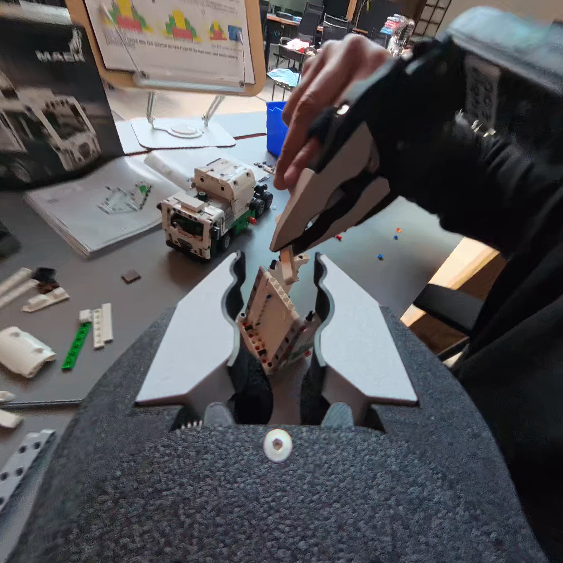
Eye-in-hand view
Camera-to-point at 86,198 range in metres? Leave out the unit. 0.374
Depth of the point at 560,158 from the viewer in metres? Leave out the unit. 0.109
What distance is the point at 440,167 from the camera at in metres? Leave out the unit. 0.270
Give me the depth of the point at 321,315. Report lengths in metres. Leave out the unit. 0.109
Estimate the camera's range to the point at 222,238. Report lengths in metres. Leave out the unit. 0.338
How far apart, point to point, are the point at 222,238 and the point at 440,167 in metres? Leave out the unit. 0.283
